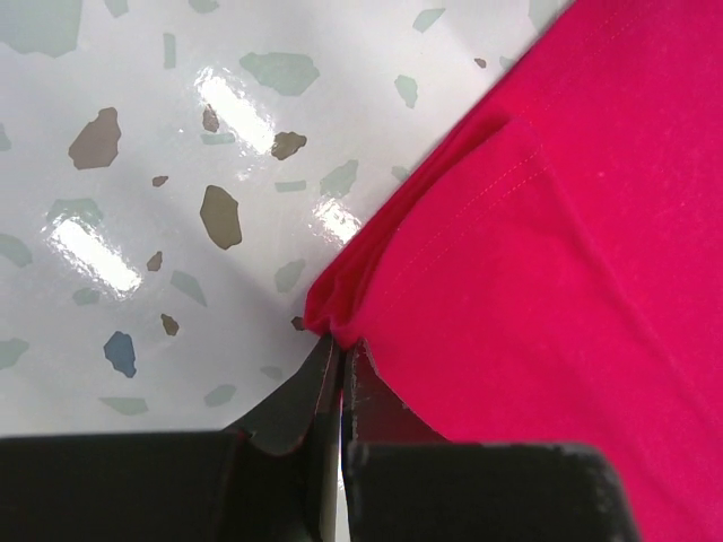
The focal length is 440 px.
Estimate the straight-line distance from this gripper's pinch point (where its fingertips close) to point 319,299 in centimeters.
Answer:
2.0

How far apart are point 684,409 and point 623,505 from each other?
0.227 m

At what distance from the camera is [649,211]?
19.1 centimetres

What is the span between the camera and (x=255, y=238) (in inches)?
5.93

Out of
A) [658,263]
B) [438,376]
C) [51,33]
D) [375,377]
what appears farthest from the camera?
[658,263]

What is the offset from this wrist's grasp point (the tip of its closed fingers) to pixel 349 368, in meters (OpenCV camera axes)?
(0.003, 0.000, -0.036)

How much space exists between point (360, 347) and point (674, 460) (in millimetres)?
183

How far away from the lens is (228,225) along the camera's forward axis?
0.485ft

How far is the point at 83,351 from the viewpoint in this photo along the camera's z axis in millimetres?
141

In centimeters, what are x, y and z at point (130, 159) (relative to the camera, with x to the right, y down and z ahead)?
(-7.5, -3.6, 13.7)

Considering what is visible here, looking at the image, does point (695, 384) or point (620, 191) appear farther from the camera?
point (695, 384)

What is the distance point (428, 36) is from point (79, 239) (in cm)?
13.6

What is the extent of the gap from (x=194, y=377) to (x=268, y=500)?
11.6 cm

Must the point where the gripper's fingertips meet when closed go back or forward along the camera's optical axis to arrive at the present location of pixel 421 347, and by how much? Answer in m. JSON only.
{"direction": "forward", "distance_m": 0.021}

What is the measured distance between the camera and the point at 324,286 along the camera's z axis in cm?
15.7

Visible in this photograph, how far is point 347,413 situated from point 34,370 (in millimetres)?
115

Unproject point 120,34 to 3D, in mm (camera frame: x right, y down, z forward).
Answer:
(-75, -73, 132)

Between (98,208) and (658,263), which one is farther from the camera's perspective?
(658,263)

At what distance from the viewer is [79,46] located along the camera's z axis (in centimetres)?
13.0

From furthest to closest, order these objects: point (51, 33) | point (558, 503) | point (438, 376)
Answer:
point (438, 376) > point (51, 33) > point (558, 503)

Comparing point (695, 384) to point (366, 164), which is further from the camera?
point (695, 384)

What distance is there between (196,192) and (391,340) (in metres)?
0.086

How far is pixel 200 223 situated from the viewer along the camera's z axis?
0.477 feet

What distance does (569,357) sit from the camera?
186 mm

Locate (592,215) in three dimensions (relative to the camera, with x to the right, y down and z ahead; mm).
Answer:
(94, -25, 183)

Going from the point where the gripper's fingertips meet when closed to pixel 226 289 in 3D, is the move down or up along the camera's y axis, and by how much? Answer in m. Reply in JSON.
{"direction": "up", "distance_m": 0.019}

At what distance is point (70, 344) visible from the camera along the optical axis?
140 millimetres
